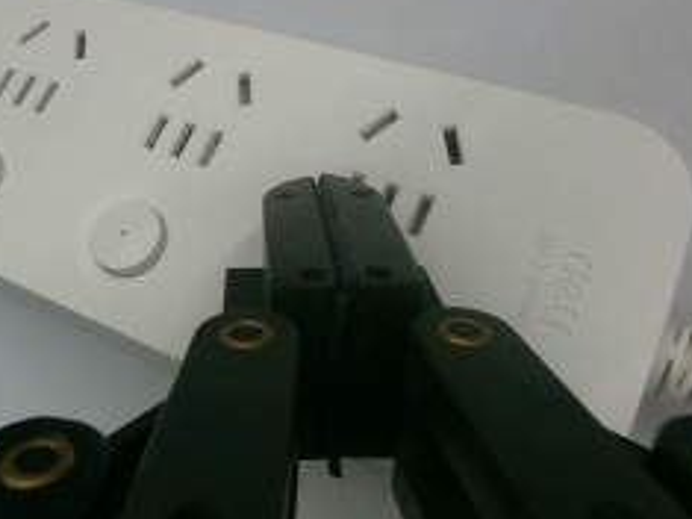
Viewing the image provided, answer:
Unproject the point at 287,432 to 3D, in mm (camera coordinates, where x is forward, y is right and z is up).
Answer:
(62, -6, -17)

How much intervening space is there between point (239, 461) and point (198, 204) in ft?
0.248

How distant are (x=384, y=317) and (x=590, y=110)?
63mm

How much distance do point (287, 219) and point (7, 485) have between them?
0.179 ft

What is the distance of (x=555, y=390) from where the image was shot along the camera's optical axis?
7.0cm

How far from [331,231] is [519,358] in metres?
0.034

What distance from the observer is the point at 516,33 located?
165 mm

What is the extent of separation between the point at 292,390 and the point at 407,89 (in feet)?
0.256

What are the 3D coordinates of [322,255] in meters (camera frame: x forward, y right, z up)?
(0.089, -0.004, 0.001)

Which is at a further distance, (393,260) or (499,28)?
(499,28)

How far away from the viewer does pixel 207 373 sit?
0.069 metres

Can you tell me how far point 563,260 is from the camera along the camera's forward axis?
0.111 meters

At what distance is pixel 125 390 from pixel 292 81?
7.9 centimetres

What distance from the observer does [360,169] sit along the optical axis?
0.122 metres

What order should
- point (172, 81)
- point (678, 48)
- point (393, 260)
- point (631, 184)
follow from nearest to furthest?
point (393, 260) < point (631, 184) < point (172, 81) < point (678, 48)

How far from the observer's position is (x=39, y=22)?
150mm

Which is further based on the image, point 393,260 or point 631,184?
point 631,184

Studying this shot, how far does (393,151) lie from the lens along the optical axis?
12.3 cm

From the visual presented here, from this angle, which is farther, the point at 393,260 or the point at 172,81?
the point at 172,81

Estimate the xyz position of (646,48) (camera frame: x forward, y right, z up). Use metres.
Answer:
(0.159, 0.070, 0.050)

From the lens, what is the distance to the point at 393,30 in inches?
6.73

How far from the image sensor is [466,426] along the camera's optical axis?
0.066 m

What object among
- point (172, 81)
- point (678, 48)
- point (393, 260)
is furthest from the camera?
point (678, 48)
